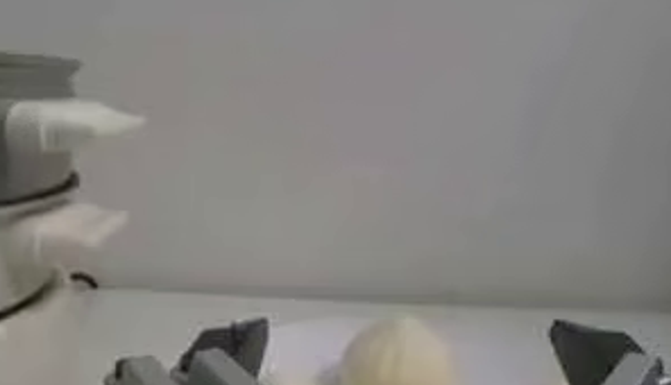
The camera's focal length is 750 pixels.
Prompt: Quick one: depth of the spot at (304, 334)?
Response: 53.0 centimetres

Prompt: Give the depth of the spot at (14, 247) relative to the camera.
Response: 36.0 centimetres

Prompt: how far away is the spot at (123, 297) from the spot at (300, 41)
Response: 27.0 centimetres

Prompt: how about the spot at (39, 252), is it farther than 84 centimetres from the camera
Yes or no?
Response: No

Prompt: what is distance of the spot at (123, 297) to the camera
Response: 65.9 centimetres

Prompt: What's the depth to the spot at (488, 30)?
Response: 65.1 centimetres

